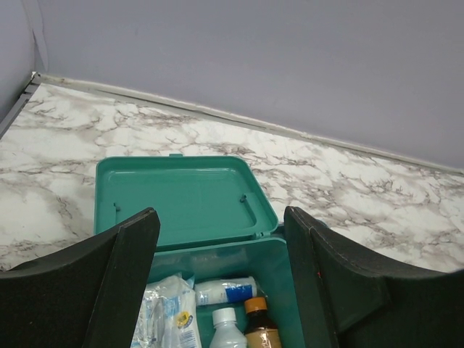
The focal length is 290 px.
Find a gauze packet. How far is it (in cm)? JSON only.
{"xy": [167, 312], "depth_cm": 29.7}
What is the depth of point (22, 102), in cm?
51.5
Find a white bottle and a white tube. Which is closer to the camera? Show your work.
White bottle: at (228, 330), depth: about 33.9 cm
White tube: at (225, 290), depth: about 37.4 cm
Comparison: 33.9 < 37.4
Closer to the camera: white bottle
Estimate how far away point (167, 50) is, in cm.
54.2
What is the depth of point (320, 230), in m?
0.106
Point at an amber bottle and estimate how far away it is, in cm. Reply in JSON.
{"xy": [262, 326], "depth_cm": 34.9}
